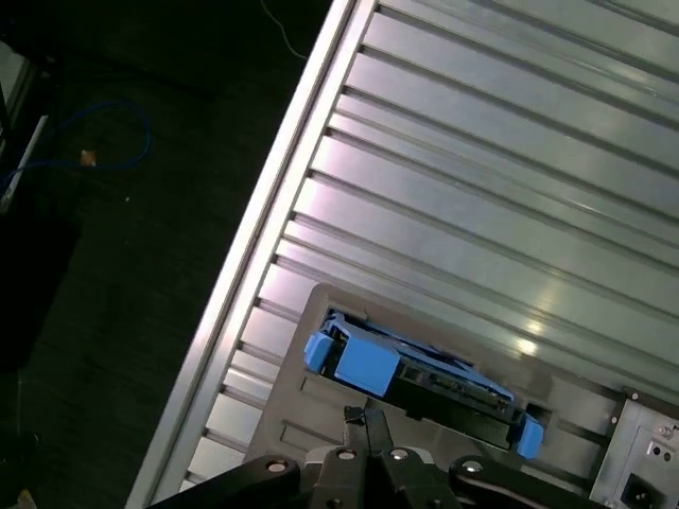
Operator: Determine whether the spot at pixel x=63, y=215 is located at a distance greater than 64cm from the camera. Answer in JSON.
Robot: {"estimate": true}
Operator: Between the spot at pixel x=494, y=174 and the disk @ x=424, y=371, which is at greater depth? Answer in JSON.
Robot: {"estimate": "spot at pixel x=494, y=174"}
Operator: Depth estimate for the spot at pixel x=105, y=164, please. Use cm. Answer in JSON.
Robot: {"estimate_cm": 117.7}
Operator: How much is the distance from the disk @ x=424, y=371 to the spot at pixel x=63, y=147? Use cm. Answer in JSON.
Robot: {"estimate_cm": 132.9}
